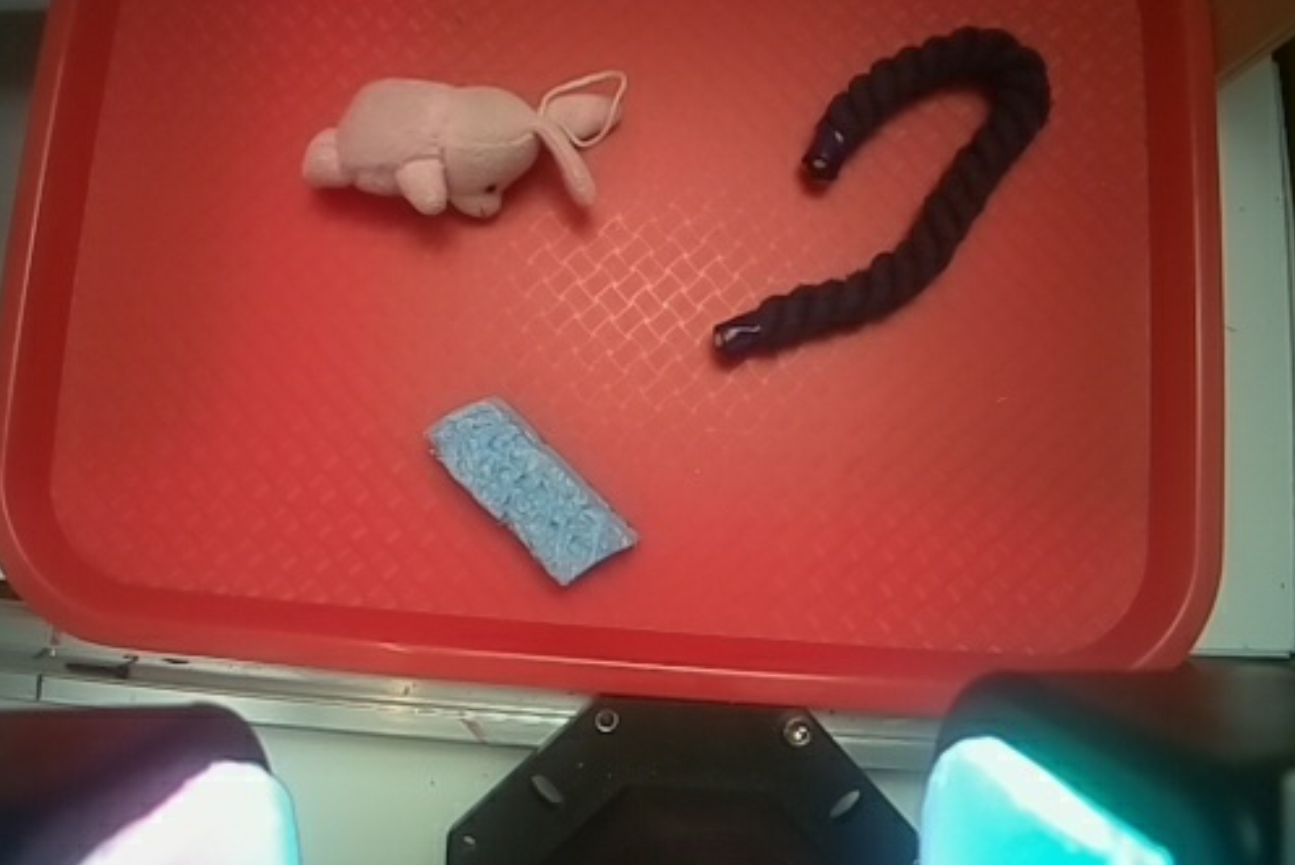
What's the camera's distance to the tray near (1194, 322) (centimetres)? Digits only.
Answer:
28
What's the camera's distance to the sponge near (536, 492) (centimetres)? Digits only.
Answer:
28
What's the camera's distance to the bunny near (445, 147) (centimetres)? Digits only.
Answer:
27
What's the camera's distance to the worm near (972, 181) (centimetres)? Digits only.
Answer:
29
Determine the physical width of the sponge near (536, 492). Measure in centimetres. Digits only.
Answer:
3
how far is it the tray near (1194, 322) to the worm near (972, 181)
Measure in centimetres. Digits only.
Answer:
9
